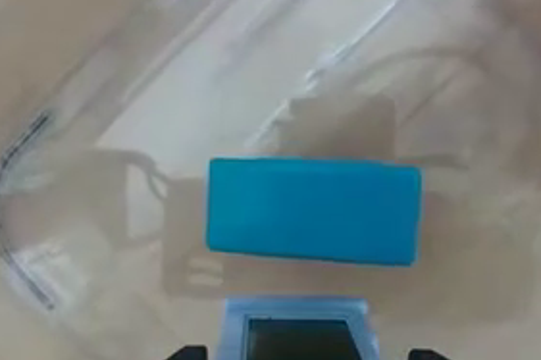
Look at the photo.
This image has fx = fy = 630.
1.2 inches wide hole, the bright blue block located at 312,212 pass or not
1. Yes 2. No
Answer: 1
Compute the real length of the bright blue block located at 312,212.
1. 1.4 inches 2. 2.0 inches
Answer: 1
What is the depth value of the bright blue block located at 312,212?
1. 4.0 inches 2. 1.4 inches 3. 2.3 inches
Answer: 1
